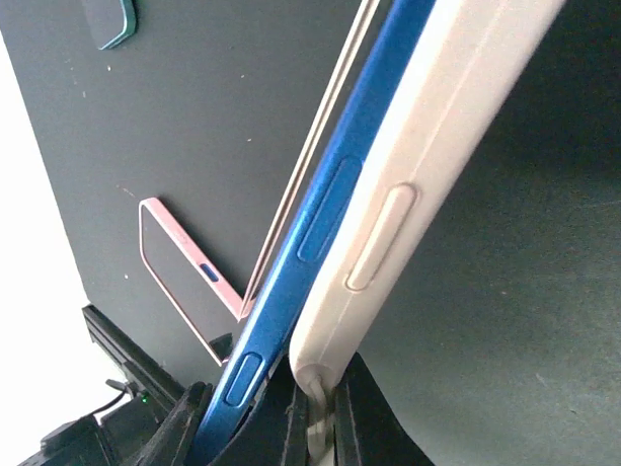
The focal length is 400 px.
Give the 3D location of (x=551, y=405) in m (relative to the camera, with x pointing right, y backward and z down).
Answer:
(0.084, -0.137, 0.060)

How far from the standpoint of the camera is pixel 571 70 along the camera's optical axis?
104 mm

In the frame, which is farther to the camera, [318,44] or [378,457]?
[318,44]

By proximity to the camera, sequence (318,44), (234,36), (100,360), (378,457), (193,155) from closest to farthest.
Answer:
(378,457), (318,44), (234,36), (193,155), (100,360)

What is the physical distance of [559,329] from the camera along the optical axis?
0.417ft

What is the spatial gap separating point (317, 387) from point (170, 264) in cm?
26.7

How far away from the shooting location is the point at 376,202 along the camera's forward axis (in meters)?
0.06

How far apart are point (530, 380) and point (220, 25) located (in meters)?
0.21

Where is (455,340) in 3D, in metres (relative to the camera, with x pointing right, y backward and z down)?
(0.058, -0.157, 0.043)

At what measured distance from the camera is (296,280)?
0.226ft

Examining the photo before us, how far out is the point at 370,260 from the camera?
60 millimetres

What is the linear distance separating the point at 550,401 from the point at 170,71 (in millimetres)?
260

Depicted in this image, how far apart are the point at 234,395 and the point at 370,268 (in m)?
0.04

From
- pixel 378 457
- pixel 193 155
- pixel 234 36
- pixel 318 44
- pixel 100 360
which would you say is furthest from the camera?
pixel 100 360

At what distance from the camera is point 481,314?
0.478ft

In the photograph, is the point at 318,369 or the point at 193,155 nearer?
the point at 318,369

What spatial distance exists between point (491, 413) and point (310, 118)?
0.14 m

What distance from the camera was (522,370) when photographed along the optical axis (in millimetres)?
141

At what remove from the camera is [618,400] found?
121 mm

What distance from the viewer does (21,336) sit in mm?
661

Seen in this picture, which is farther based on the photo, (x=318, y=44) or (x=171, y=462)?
(x=318, y=44)

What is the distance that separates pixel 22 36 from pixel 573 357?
601mm

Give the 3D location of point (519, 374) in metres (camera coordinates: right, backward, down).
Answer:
(0.075, -0.142, 0.051)
